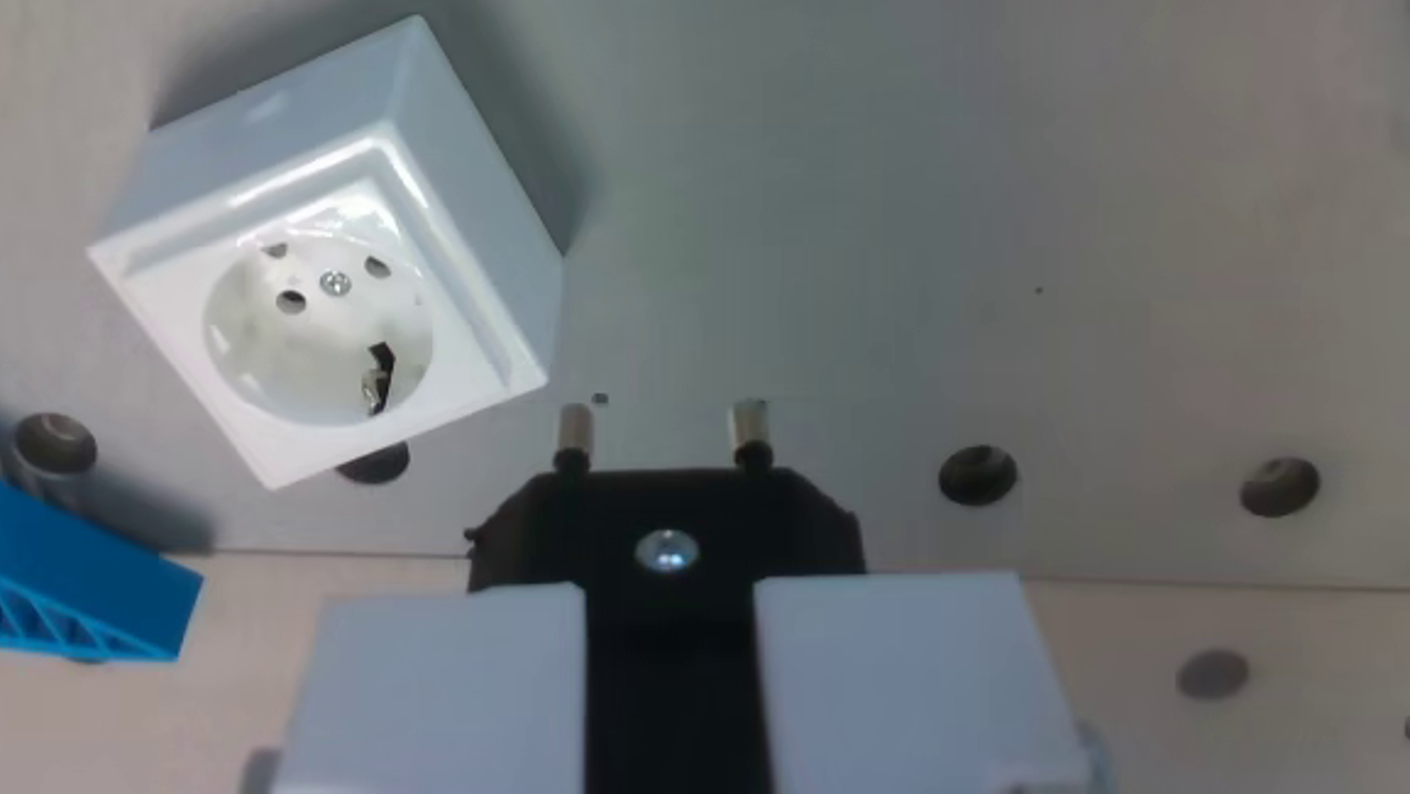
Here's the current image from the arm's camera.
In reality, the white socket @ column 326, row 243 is 73 mm wide.
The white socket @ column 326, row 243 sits 273 mm from the camera.
